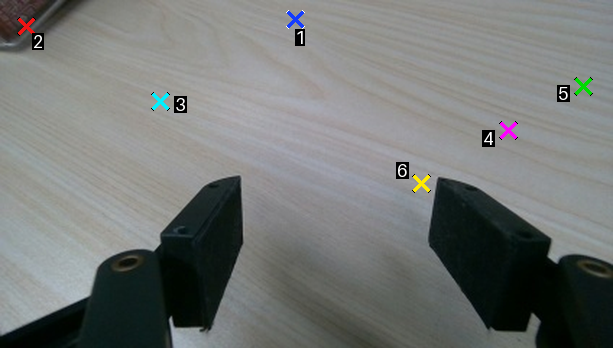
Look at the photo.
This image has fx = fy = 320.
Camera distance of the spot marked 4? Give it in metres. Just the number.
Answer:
0.147
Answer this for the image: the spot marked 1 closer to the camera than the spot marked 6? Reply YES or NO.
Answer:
NO
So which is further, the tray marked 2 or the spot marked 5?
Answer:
tray marked 2
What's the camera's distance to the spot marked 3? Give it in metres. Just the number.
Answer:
0.162
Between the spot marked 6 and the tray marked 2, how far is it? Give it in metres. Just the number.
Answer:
0.236
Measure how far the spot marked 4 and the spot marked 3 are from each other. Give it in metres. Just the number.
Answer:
0.172
